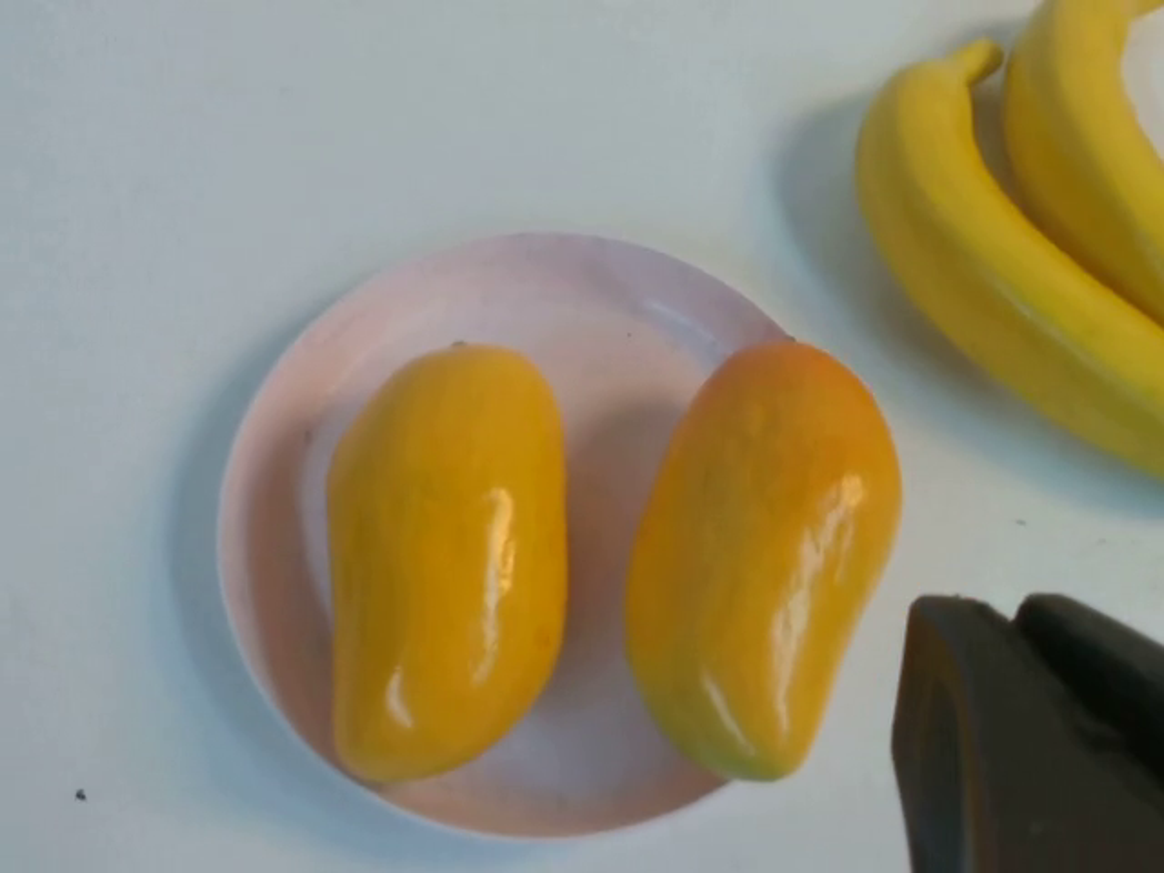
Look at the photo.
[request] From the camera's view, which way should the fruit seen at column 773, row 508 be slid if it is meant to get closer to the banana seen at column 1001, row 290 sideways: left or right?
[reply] right
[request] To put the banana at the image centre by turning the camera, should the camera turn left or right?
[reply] right
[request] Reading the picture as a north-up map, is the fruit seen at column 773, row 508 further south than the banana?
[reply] yes
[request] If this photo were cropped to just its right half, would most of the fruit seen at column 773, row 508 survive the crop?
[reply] yes
